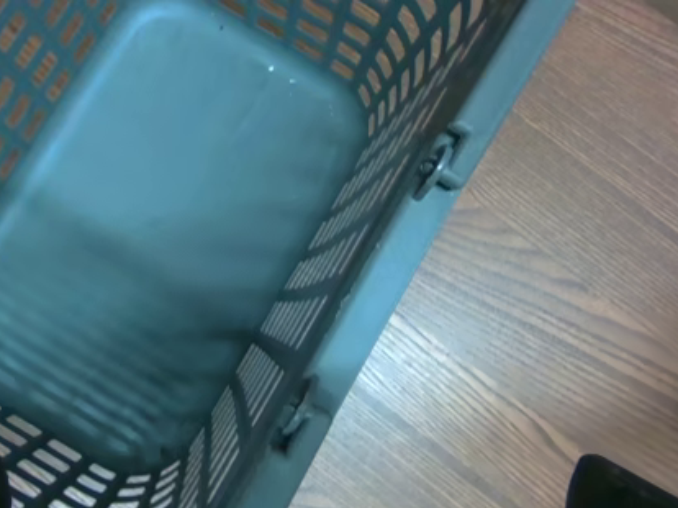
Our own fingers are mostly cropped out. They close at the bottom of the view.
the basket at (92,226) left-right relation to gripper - left
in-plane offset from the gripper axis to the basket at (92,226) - 15 cm left; 7 cm down
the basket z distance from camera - 44 cm
